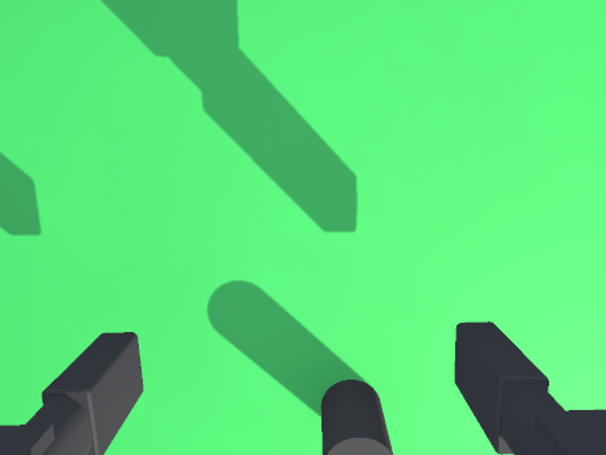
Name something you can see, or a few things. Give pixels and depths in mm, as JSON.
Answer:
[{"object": "cap", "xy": [353, 427], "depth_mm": 120}]

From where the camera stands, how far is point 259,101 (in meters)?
0.124

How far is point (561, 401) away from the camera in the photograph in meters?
0.143

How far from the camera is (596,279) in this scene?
0.438 ft

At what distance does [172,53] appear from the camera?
122 millimetres

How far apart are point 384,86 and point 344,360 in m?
0.082

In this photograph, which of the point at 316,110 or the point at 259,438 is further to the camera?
the point at 259,438

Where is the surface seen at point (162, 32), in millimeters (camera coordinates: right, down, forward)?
(-38, -52, 120)

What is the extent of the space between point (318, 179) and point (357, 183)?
11 mm

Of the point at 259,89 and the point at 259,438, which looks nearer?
the point at 259,89

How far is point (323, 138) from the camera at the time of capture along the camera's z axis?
12.6 centimetres

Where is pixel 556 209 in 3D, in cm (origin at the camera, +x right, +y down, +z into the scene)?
(7.2, -0.5, 12.9)

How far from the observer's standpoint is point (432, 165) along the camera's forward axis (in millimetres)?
127

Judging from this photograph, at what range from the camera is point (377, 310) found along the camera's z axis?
0.450 feet

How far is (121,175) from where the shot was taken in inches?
5.10

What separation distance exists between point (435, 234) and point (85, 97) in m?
0.106

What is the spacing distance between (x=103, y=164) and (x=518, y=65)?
117mm
